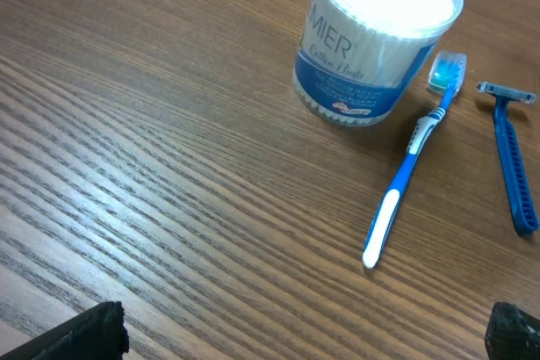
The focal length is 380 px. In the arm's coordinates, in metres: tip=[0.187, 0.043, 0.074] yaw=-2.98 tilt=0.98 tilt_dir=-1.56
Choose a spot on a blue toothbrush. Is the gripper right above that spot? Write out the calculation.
Blue toothbrush: pixel (448, 69)
Going straight down, the gripper lands at: (263, 354)
Offset right in the picture ≈ 0.124 m
Offset up in the picture ≈ 0.195 m
Picture right, in the arm's axes = (cos(yaw), sin(yaw)) = (cos(-2.98), sin(-2.98)) = (-0.987, -0.161)
Picture up, in the arm's axes = (-sin(yaw), cos(yaw)) = (0.161, -0.987)
Move = offset right × picture right + offset up × picture up = 0.124 × (-0.987, -0.161) + 0.195 × (0.161, -0.987) = (-0.091, -0.212) m
Target = tip + move = (0.187, 0.043) + (-0.091, -0.212) = (0.096, -0.169) m
Length of the move = √((-0.091)² + (-0.212)²) = 0.231 m
Lined up (within 0.02 m)? 0.231 ≥ 0.02, so no
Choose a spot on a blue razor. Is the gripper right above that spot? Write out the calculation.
Blue razor: pixel (508, 94)
Going straight down, the gripper lands at: (263, 354)
Offset right in the picture ≈ 0.165 m
Offset up in the picture ≈ 0.175 m
Picture right, in the arm's axes = (cos(yaw), sin(yaw)) = (cos(-2.98), sin(-2.98)) = (-0.987, -0.161)
Picture up, in the arm's axes = (-sin(yaw), cos(yaw)) = (0.161, -0.987)
Move = offset right × picture right + offset up × picture up = 0.165 × (-0.987, -0.161) + 0.175 × (0.161, -0.987) = (-0.135, -0.199) m
Target = tip + move = (0.187, 0.043) + (-0.135, -0.199) = (0.052, -0.156) m
Length of the move = √((-0.135)² + (-0.199)²) = 0.240 m
Lined up (within 0.02 m)? 0.240 ≥ 0.02, so no
